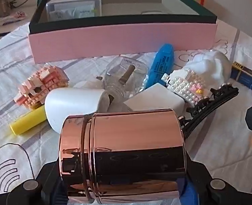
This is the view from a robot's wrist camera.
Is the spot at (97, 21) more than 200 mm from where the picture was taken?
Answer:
Yep
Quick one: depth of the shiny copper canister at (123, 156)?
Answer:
Roughly 88 mm
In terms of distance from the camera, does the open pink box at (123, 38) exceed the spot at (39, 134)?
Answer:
Yep
